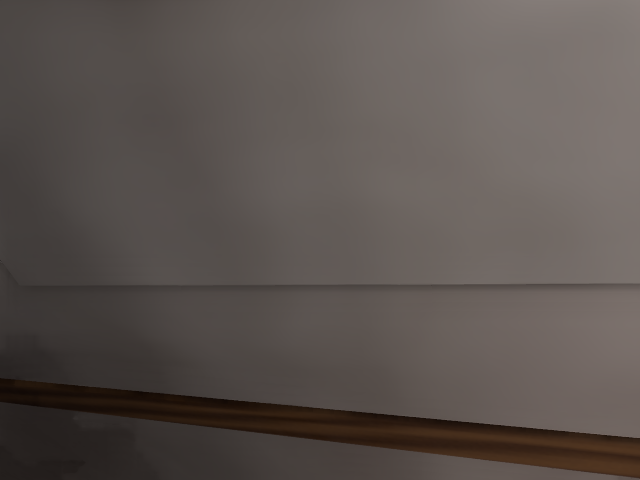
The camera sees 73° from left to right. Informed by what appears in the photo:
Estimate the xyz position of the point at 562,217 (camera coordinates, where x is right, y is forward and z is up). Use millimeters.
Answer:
(208, 370, 19)

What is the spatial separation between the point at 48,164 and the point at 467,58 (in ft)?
1.474

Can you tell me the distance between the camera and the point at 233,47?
35.8 cm

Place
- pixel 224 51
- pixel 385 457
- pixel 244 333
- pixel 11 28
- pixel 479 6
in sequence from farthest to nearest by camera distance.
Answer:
1. pixel 385 457
2. pixel 244 333
3. pixel 11 28
4. pixel 224 51
5. pixel 479 6

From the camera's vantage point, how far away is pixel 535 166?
0.352 metres

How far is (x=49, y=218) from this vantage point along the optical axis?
21.11 inches

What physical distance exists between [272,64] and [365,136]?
0.098 metres

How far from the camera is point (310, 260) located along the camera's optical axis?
469 mm

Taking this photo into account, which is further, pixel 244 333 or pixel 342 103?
pixel 244 333

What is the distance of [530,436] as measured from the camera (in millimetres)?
560

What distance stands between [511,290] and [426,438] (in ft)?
0.976

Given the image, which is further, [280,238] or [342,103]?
[280,238]

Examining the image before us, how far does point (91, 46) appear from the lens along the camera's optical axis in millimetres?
389

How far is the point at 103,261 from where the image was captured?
1.828 feet

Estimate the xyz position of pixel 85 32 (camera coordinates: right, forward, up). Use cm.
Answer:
(-20.9, 38.3, 18.5)

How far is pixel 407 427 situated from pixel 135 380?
0.454 m

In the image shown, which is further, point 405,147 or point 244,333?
point 244,333

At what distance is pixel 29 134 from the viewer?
0.467m

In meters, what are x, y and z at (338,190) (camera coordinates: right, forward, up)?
(0.018, 0.410, 0.047)

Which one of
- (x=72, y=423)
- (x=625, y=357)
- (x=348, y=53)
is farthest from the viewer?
(x=72, y=423)

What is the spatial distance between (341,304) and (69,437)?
1016 mm

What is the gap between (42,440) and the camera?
1.184 m

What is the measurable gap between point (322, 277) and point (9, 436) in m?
1.274
